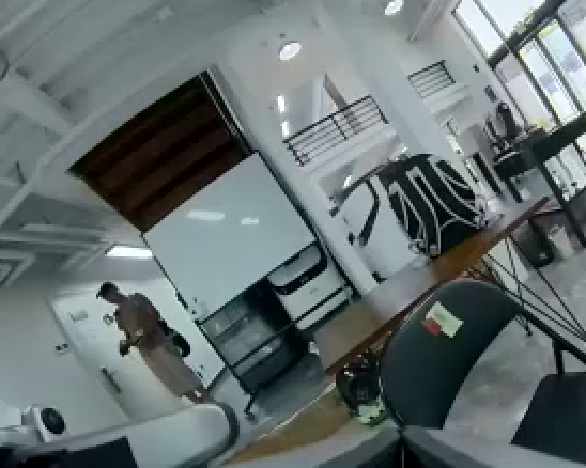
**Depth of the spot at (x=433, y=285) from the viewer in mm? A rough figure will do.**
Depth: 919 millimeters.

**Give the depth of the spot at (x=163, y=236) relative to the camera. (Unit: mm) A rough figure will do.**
Depth: 2819 millimeters.

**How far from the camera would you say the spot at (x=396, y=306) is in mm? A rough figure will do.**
Somewhere near 993 millimeters.

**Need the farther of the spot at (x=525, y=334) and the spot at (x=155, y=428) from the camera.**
The spot at (x=525, y=334).

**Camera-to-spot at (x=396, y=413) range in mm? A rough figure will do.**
Maybe 525 millimeters.

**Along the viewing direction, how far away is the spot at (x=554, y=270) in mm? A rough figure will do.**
I'd estimate 1761 millimeters.

